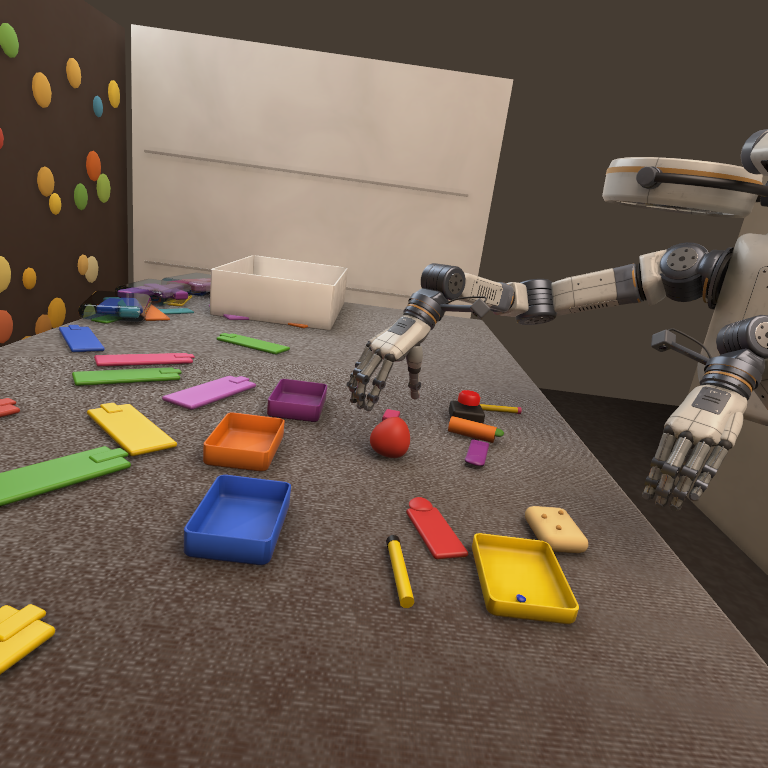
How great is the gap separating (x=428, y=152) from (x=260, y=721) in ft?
7.17

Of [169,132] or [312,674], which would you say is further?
[169,132]

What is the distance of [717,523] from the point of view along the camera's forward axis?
2.45 meters

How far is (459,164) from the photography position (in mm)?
2243

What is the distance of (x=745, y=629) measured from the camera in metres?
1.79

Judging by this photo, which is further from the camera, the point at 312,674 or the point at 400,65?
the point at 400,65

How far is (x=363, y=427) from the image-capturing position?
105.1cm

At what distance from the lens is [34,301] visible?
1.83 meters

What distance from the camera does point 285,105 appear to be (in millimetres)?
2183

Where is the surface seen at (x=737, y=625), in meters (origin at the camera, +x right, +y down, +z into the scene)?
(1.173, 0.801, 1.807)

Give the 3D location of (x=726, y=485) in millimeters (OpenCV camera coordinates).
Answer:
(1522, 451, 2419)

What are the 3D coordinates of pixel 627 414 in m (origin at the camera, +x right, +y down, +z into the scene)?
(1.726, 0.216, 3.859)

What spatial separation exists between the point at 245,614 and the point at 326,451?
1.314ft

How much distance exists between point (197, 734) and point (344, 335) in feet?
4.61

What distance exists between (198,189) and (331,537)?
2.02 meters

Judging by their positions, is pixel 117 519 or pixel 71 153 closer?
pixel 117 519

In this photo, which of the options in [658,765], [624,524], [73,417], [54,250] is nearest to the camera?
[658,765]

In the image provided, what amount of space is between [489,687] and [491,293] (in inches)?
26.64

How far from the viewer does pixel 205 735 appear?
42.2cm

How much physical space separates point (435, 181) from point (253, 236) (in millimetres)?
806

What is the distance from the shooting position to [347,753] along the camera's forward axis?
42.4cm

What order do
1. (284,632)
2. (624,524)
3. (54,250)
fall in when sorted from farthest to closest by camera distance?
(54,250), (624,524), (284,632)

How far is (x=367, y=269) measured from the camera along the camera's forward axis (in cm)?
237.7
